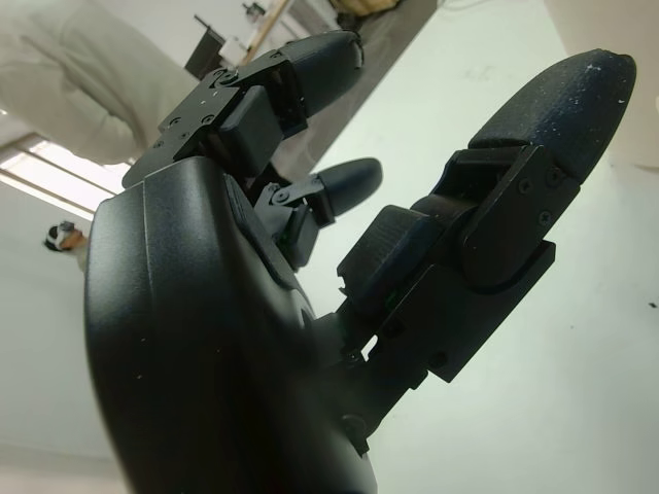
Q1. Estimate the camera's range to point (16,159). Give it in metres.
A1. The depth is 2.696 m.

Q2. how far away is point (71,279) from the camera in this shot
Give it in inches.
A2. About 95.1 in from the camera.

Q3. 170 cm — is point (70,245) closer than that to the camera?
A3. No.

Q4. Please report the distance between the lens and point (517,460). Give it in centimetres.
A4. Roughly 14.3 cm.

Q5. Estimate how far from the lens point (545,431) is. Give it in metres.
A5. That's 0.140 m.

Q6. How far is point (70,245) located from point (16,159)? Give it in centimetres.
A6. Somewhere around 104.8 cm.

